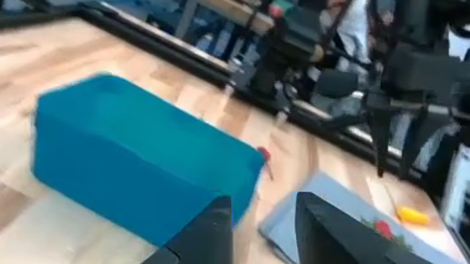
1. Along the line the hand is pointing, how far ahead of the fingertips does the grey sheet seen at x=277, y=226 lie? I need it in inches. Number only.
10.7
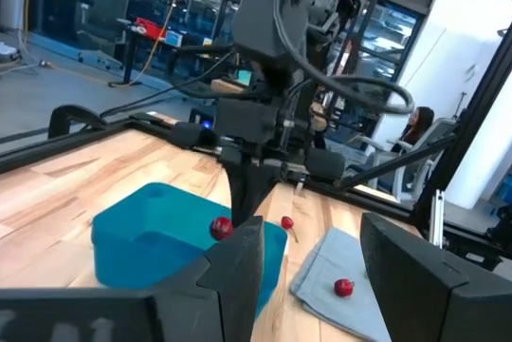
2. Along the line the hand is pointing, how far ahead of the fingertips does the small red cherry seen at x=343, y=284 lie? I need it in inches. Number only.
9.3
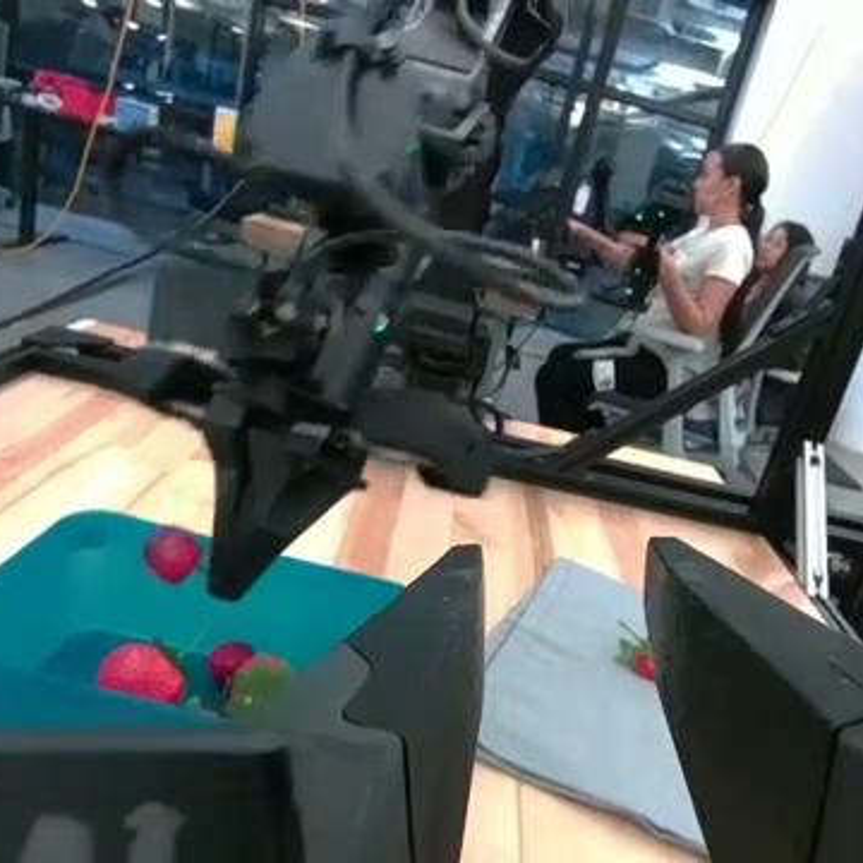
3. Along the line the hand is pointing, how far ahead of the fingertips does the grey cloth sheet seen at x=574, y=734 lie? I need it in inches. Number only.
9.8
